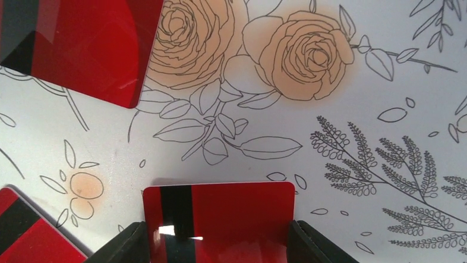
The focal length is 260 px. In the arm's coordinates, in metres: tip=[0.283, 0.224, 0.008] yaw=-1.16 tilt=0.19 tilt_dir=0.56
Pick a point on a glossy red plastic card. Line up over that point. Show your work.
Glossy red plastic card: pixel (18, 252)
Spot straight below the gripper: (221, 234)
Offset right in the image ≈ -0.083 m
Offset up in the image ≈ -0.010 m
Image right, in the arm's axes = (cos(yaw), sin(yaw)) = (cos(-1.16), sin(-1.16)) = (0.399, -0.917)
Image up, in the arm's axes = (-sin(yaw), cos(yaw)) = (0.917, 0.399)
Move = offset right · image right + offset up · image up = -0.083 · (0.399, -0.917) + (-0.010) · (0.917, 0.399) = (-0.042, 0.072) m
New position = tip + move = (0.283, 0.224) + (-0.042, 0.072) = (0.241, 0.296) m
Length of the move = √((-0.042)² + 0.072²) = 0.083 m
Already lined up (within 0.02 m)? 0.083 ≥ 0.02, so no
